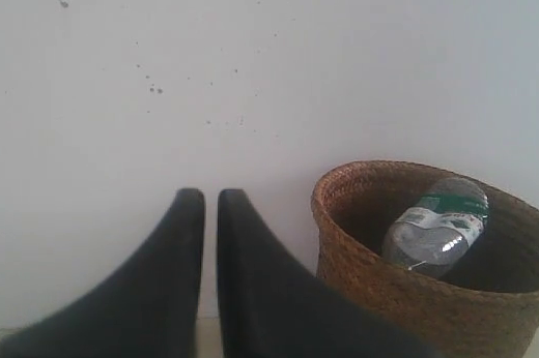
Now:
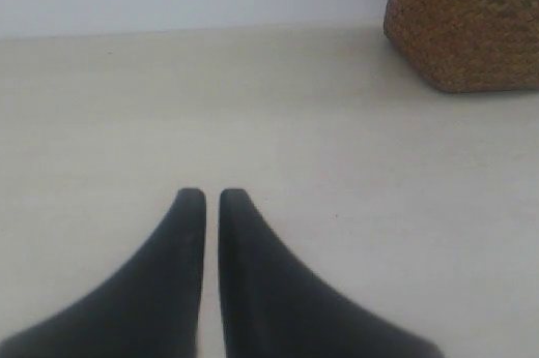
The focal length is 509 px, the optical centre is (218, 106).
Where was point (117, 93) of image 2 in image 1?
out of view
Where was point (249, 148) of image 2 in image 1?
out of view
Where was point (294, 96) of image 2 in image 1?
out of view
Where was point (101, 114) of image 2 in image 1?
out of view
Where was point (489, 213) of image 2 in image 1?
out of view
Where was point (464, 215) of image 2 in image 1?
out of view
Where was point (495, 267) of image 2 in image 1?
out of view
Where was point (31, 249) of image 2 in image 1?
out of view
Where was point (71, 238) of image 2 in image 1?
out of view
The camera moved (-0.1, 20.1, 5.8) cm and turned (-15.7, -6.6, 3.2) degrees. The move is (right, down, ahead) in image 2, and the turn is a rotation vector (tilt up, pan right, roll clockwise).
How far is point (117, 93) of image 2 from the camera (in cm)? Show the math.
Match in image 1: out of view, so can't triangulate
Estimated depth ≈ 53.9 cm
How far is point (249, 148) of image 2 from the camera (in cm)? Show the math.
Match in image 1: out of view, so can't triangulate
Estimated depth ≈ 45.0 cm
